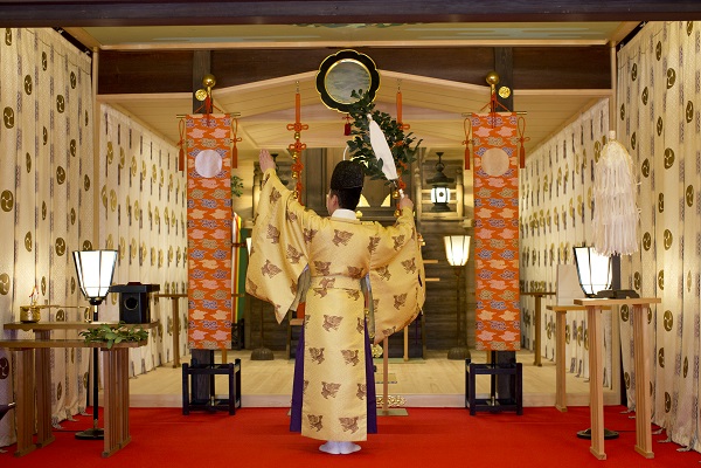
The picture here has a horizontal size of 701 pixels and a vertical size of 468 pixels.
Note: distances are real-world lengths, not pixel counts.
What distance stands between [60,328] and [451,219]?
6.08 m

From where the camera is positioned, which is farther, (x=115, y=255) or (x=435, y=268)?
(x=435, y=268)

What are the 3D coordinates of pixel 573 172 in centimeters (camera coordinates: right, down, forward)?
(204, -56, 782)

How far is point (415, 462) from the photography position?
4352mm

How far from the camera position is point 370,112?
4.87 m

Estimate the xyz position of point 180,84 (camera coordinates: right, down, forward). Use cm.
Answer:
(-127, -111, 639)

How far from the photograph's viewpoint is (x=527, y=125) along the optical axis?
8.09 metres

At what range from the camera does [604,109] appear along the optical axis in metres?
6.62

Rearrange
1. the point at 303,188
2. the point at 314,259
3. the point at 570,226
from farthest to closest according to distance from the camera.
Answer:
the point at 303,188, the point at 570,226, the point at 314,259

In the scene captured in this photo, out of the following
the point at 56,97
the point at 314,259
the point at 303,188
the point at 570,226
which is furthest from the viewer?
the point at 303,188

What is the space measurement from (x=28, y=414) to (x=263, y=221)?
164 centimetres

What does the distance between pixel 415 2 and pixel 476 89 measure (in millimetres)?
2822

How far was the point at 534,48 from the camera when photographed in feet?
20.8

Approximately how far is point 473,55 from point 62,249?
3.25m

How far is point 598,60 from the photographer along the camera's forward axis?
6.37m

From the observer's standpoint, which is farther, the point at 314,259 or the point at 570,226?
the point at 570,226

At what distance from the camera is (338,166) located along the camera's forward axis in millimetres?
4555

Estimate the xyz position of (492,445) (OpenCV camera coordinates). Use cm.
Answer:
(80, 119, 481)

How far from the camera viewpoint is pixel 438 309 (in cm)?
1016

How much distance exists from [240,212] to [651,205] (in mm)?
5956

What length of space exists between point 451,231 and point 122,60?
4.96 m

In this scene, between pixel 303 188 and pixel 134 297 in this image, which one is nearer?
pixel 134 297

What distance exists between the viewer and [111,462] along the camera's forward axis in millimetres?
4367
